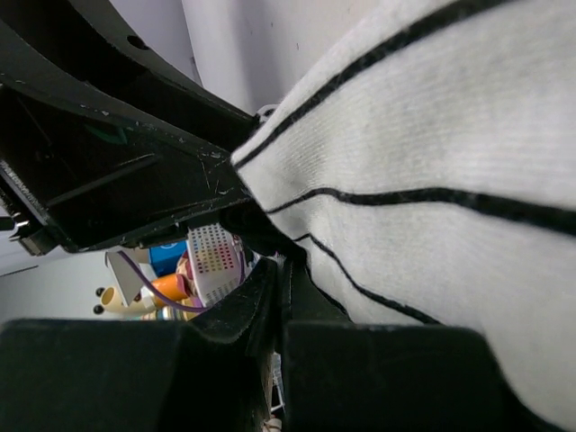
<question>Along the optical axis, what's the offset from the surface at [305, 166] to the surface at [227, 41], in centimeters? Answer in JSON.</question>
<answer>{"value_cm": 11.3}</answer>
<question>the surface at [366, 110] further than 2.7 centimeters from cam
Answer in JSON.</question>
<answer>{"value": true}</answer>
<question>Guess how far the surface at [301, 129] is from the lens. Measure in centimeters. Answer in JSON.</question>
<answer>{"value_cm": 8.7}</answer>
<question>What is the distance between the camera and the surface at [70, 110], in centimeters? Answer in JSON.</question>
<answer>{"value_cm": 11.1}</answer>
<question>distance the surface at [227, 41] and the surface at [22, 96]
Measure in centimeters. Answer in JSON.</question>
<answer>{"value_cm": 11.9}</answer>
